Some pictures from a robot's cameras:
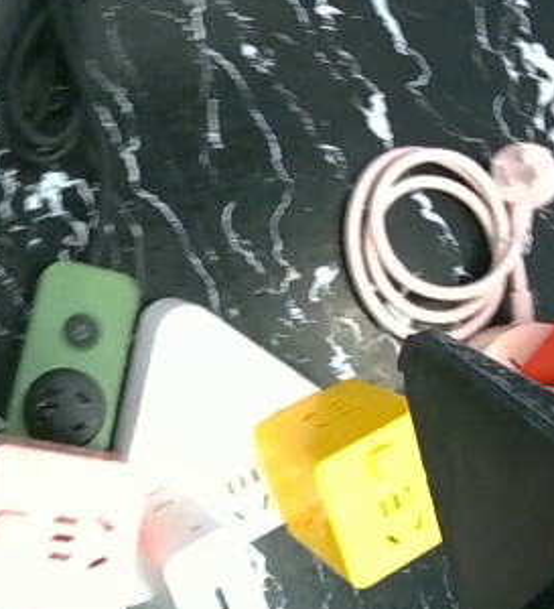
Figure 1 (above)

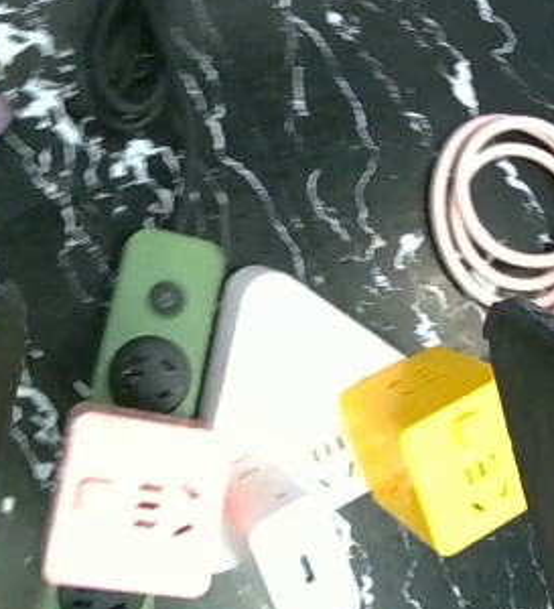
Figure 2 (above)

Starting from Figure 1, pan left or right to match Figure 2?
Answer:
left
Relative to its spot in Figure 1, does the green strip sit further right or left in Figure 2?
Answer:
right
